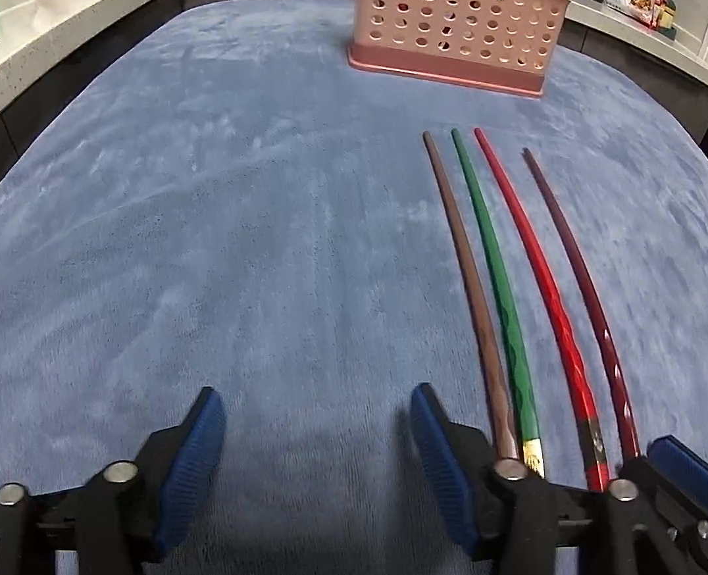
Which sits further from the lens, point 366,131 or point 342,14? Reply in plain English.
Point 342,14 sits farther back.
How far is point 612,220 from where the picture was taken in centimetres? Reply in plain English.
Depth: 22.4 centimeters.
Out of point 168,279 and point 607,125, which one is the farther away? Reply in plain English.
I'd go with point 607,125.
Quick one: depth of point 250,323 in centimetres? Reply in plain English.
Approximately 15.2 centimeters.
